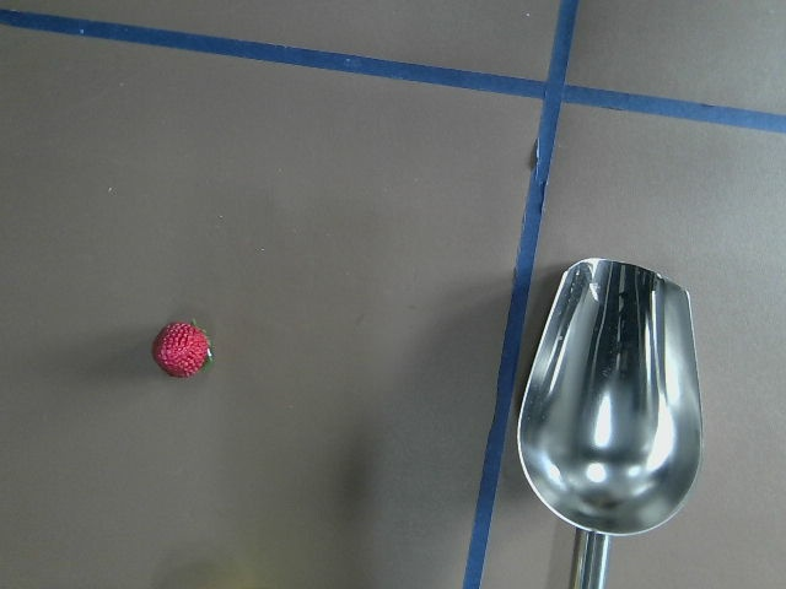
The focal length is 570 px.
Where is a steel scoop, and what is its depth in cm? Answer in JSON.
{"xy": [609, 393], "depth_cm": 31.7}
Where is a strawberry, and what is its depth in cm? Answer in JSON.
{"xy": [183, 347], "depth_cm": 32.5}
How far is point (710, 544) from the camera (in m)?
0.34
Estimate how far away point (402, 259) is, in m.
0.34
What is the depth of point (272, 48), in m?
0.34
